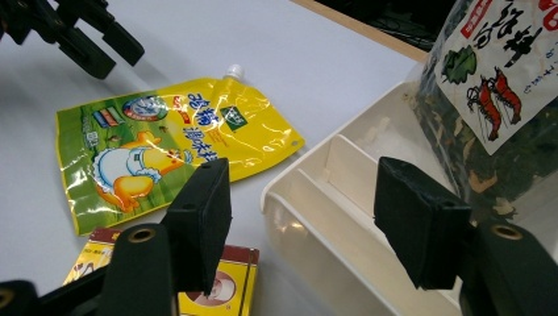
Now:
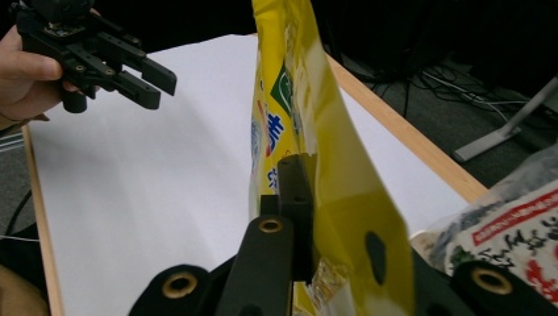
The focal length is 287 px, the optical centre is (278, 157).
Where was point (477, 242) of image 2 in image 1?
[468, 34]
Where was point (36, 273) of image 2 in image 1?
out of view
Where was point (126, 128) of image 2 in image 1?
[38, 59]
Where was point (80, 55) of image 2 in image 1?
out of view
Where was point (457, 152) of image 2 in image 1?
hidden
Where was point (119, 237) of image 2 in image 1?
[43, 162]
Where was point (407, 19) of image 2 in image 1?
out of view
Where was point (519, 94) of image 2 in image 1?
hidden
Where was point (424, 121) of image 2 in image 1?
hidden
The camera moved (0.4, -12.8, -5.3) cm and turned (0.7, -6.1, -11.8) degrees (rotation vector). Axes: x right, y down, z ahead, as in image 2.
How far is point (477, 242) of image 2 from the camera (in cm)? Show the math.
Match in image 1: (468, 34)
Lens distortion: small
Corrected for the turn = (468, 34) rotated by (-0.7, 6.1, 11.8) degrees = (538, 76)
Shift in y = 76 - 242 = -166 px
Pixels from centre = 76 - 157 = -81 px
Depth = (focal length * move down - pixels from centre * move ahead) / shift = (287 * (-12.8) - (-81) * (-5.3)) / (-166) = (-3673.6 - 429.3) / (-166) = -4102.9 / (-166) = 24.7 cm
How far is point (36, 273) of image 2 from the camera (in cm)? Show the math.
Match in image 1: out of view, so can't triangulate
Depth by eye ~ 37.7 cm
